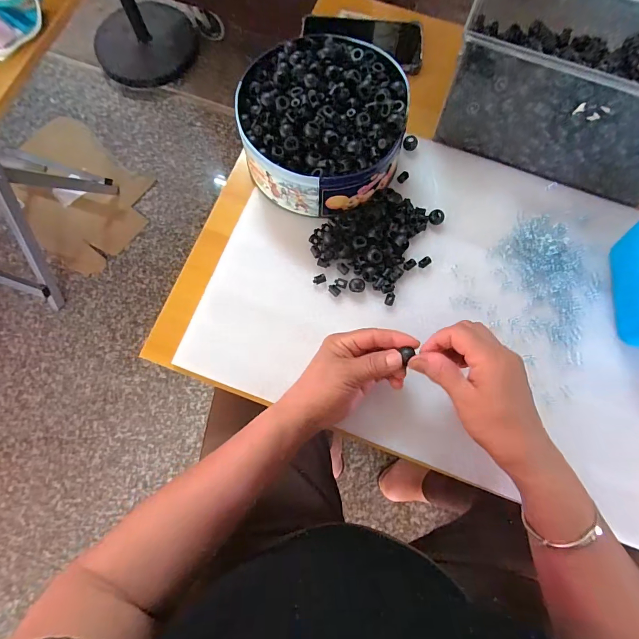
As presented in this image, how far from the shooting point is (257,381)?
0.379 meters

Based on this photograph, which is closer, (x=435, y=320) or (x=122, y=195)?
(x=435, y=320)

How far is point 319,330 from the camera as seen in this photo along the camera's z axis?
38.9 centimetres

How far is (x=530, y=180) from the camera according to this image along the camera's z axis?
44.1cm

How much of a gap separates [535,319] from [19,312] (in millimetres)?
1162

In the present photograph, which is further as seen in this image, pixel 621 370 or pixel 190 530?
pixel 621 370

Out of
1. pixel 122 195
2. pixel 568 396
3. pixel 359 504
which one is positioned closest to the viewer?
pixel 568 396

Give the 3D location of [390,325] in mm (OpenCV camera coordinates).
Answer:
(79, 6, 391)

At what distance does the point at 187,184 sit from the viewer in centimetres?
101.0

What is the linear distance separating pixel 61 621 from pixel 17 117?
1201 millimetres

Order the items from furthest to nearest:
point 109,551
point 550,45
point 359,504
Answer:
point 359,504 → point 550,45 → point 109,551

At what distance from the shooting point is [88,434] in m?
0.848

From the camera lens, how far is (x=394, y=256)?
39.9 cm

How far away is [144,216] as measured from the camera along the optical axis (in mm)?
970

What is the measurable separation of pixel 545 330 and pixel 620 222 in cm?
17.1

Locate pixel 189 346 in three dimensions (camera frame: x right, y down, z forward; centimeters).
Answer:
(-14.1, 2.9, 38.2)

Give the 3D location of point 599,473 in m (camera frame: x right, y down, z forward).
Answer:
(0.285, 0.157, 0.360)

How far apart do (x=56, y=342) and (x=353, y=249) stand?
0.894 metres

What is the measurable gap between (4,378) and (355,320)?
98.2 centimetres

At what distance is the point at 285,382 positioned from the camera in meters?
0.378

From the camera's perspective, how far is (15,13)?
1.627ft

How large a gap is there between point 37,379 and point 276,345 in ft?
2.750

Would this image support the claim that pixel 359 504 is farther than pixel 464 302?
Yes
